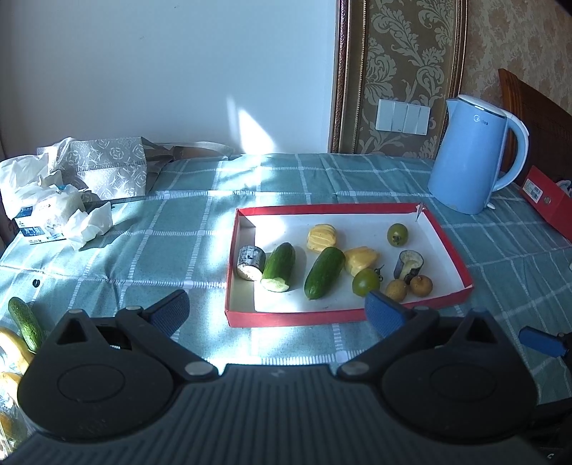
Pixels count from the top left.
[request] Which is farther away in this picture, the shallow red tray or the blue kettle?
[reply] The blue kettle.
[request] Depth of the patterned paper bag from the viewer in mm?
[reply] About 453 millimeters.
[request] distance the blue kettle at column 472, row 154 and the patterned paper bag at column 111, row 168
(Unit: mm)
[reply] About 720 millimeters.
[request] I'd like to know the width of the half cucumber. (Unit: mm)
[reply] About 32 millimeters.
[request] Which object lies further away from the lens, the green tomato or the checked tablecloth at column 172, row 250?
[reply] The checked tablecloth.
